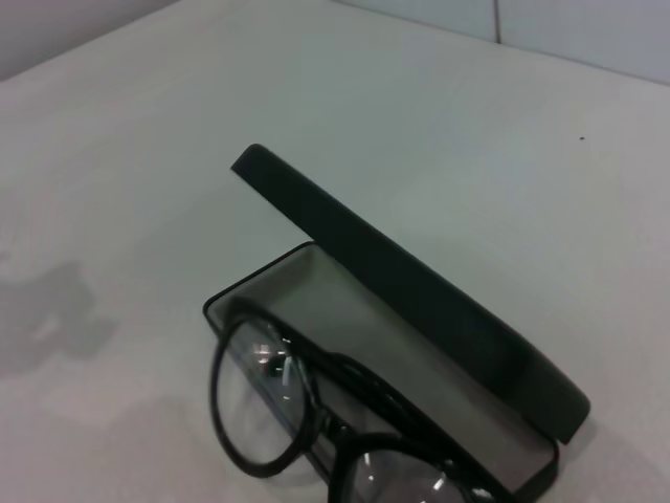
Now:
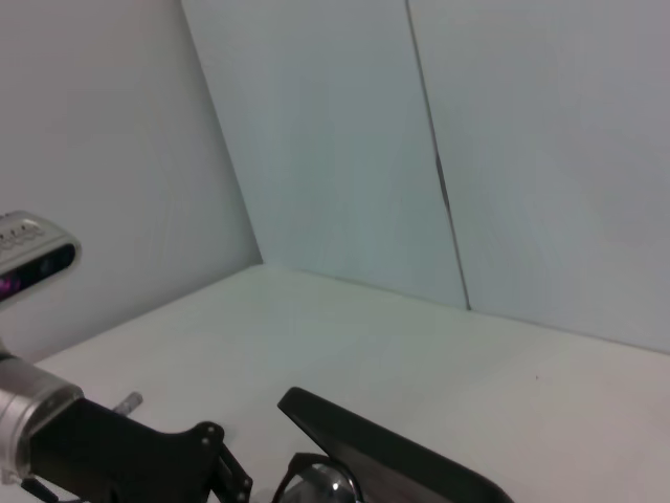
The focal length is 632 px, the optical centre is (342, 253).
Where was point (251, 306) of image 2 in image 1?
[218, 36]
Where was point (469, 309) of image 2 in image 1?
[499, 42]
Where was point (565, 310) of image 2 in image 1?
[636, 47]
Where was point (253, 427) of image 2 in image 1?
[212, 195]
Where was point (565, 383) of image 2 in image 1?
[624, 148]
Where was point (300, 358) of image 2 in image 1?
[276, 107]
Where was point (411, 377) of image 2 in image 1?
[416, 137]
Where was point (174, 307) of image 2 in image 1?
[124, 35]
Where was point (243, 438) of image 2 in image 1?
[199, 209]
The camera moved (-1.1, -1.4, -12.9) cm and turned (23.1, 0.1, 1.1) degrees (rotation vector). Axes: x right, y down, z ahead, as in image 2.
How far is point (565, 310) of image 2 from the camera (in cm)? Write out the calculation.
In image 1: (636, 47)
Lens distortion: small
Corrected for the turn = (636, 47) rotated by (-23.1, -0.1, -1.1) degrees = (619, 304)
Parallax in x = 619 - 565 = 54 px
Pixels from centre = 619 - 342 = 277 px
Depth = (focal length * move right - pixels from centre * move ahead) / parallax = (632 * (-1.1) - 277 * (-12.9)) / 54 = (-695.2 - (-3573.3)) / 54 = 2878.1 / 54 = 53.3 cm
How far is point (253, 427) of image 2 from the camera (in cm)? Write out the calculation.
In image 1: (212, 195)
Lens distortion: small
Corrected for the turn = (212, 195) rotated by (-23.1, -0.1, -1.1) degrees = (206, 459)
Parallax in x = 206 - 253 = -47 px
Pixels from centre = 206 - 342 = -136 px
Depth = (focal length * move right - pixels from centre * move ahead) / parallax = (632 * (-1.1) - (-136) * (-12.9)) / (-47) = (-695.2 - 1754.4) / (-47) = -2449.6 / (-47) = 52.1 cm
